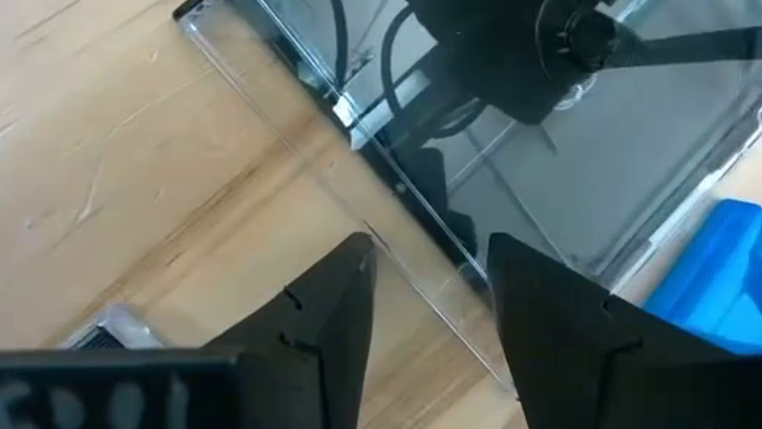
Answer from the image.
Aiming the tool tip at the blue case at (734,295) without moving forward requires 8.5cm right and 2.2cm down.
